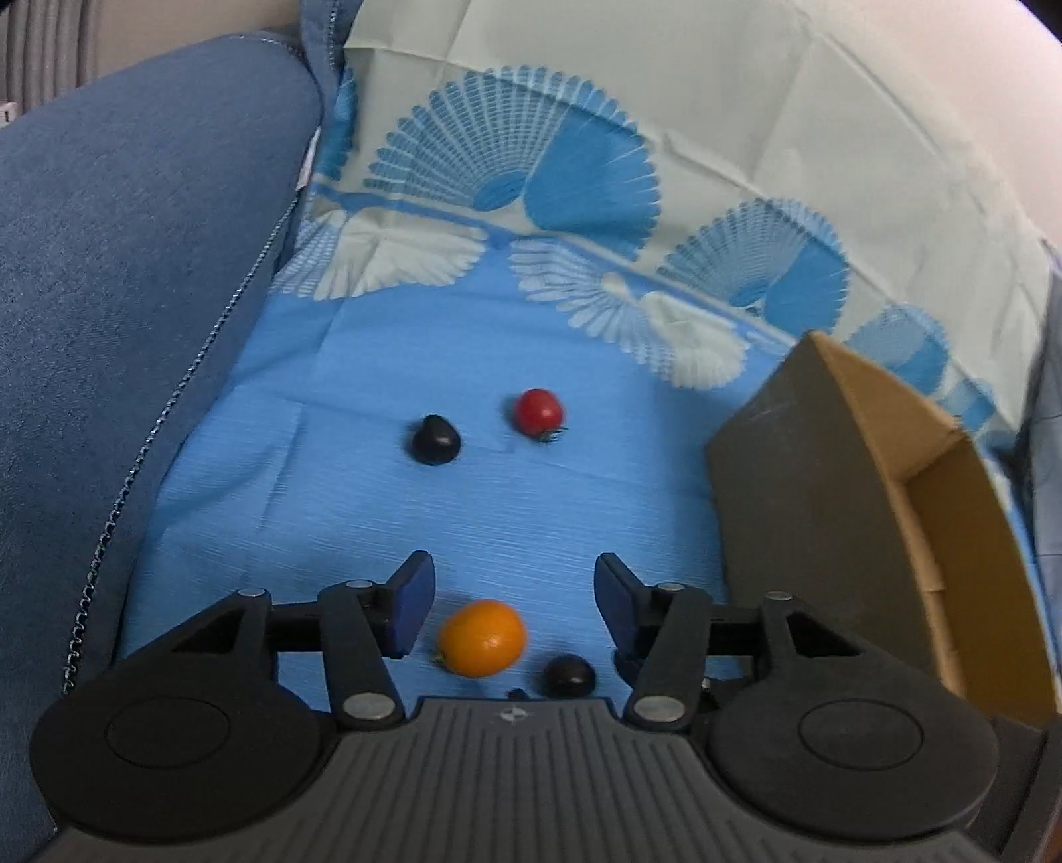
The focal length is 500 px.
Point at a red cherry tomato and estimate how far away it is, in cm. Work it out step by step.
Position in the image: (539, 411)
Edge pixels: (512, 415), (565, 415)
Apparent size = 565 - 512 = 53 px
Physical size ≈ 3.4 cm
Distance = focal length × physical size / apparent size = 500 × 3.4 / 53 = 32.1 cm
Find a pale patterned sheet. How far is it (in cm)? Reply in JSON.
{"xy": [665, 153], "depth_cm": 39.7}
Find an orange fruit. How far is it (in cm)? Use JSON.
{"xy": [481, 636], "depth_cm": 20.6}
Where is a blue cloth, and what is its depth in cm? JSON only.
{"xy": [372, 503], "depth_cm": 25.8}
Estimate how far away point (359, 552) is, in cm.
23.8
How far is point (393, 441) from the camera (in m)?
0.286
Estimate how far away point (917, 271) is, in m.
0.483
